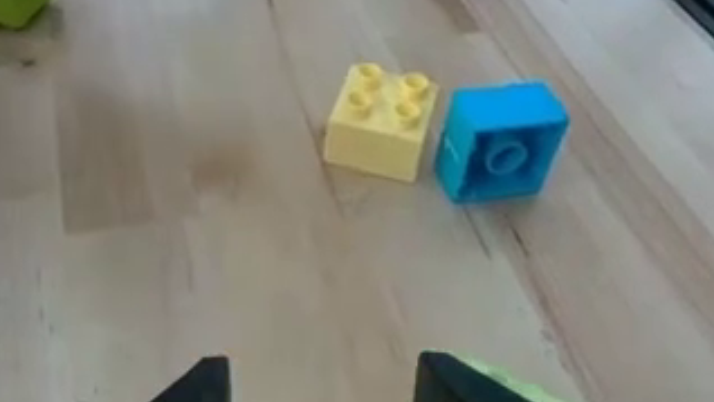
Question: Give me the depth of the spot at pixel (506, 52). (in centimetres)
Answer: Approximately 31.2 centimetres.

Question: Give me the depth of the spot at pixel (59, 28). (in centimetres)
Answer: Approximately 29.1 centimetres.

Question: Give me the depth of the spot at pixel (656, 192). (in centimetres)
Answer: Approximately 26.3 centimetres.

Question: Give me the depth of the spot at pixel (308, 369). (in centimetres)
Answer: Approximately 19.7 centimetres.

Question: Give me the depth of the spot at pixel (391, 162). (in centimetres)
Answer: Approximately 24.8 centimetres.

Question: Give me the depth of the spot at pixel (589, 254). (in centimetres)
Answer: Approximately 23.9 centimetres.

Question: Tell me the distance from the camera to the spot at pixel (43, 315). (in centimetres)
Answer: Approximately 19.7 centimetres.

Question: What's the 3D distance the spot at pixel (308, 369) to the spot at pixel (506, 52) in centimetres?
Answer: Approximately 17.3 centimetres.

